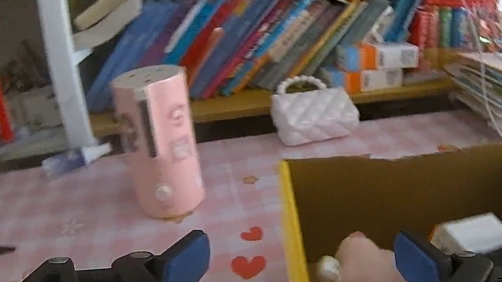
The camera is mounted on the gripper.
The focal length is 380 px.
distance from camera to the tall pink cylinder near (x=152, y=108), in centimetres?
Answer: 34.6 cm from the camera.
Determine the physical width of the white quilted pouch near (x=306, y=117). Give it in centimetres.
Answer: Something like 12.7 cm.
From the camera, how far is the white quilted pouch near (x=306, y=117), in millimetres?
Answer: The depth is 548 mm.
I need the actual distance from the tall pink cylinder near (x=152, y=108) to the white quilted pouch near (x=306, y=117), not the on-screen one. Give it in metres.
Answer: That's roughly 0.253 m.
